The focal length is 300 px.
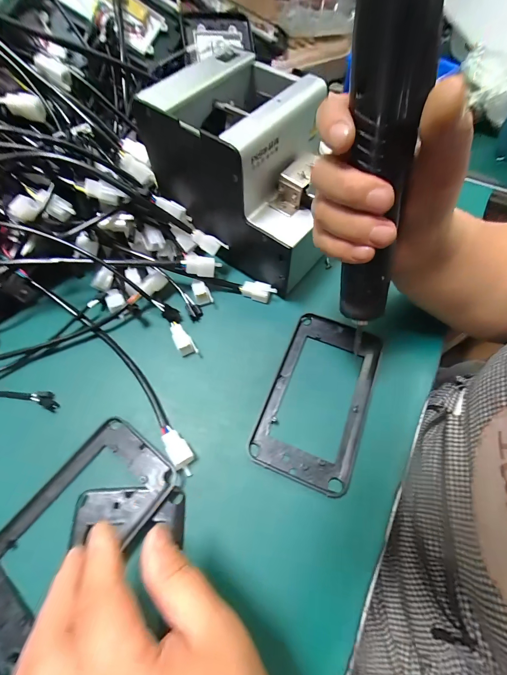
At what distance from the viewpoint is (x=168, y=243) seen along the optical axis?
35.1 cm

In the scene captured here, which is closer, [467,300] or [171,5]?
[467,300]

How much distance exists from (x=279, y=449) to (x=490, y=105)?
574 mm

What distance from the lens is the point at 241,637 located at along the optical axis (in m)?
0.149

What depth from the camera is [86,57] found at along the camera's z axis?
335 millimetres

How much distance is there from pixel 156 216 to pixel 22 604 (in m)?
0.343

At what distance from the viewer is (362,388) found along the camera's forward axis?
0.290 metres

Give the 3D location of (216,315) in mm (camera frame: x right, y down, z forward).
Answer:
(-40, -24, 330)

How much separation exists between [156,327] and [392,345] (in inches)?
9.73

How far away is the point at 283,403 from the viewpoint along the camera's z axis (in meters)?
0.283

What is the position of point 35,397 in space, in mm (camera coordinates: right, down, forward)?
(-207, 57, 287)

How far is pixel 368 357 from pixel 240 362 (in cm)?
12.9

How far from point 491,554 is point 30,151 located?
0.501 m

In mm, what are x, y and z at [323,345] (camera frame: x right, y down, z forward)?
(71, 9, 307)

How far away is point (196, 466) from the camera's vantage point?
0.259 metres

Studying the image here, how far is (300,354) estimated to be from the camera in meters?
0.302

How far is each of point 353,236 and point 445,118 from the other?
0.066 metres

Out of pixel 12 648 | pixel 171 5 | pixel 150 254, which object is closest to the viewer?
pixel 12 648

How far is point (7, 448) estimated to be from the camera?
0.283 metres

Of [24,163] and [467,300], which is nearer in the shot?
[467,300]

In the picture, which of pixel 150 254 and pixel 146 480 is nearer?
pixel 146 480

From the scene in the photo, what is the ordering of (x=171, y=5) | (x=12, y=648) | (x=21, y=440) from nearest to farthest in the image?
1. (x=12, y=648)
2. (x=21, y=440)
3. (x=171, y=5)

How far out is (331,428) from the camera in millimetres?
273
